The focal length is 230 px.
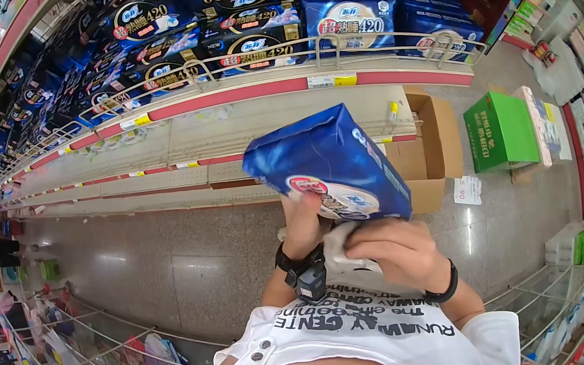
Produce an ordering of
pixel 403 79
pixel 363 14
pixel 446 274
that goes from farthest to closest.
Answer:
pixel 403 79 → pixel 363 14 → pixel 446 274

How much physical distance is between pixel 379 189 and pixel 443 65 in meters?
0.320

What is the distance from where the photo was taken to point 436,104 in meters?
1.200

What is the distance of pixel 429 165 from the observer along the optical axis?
4.332 feet

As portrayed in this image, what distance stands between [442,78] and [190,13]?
1.449ft

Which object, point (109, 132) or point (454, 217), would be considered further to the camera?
point (454, 217)

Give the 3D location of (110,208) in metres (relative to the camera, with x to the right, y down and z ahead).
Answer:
(-1.354, 0.208, 1.331)

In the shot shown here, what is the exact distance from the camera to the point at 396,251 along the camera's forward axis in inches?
7.34

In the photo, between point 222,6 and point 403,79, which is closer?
point 222,6

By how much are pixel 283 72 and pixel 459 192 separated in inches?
63.35

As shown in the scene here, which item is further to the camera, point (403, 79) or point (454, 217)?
point (454, 217)

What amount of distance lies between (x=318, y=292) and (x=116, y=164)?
835 mm

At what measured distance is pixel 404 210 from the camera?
203mm

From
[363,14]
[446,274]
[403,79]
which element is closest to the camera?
[446,274]

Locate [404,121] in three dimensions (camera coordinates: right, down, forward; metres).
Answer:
(0.337, -0.181, 0.618)

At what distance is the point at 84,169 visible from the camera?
2.193ft

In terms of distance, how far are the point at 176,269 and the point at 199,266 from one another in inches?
6.90

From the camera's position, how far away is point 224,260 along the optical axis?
142.5cm

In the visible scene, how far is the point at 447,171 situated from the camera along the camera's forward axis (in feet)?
3.692

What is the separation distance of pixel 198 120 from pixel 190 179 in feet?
1.298

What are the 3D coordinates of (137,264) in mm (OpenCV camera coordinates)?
(-1172, 638, 1389)

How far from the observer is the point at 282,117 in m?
0.724

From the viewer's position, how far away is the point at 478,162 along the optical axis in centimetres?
127.8
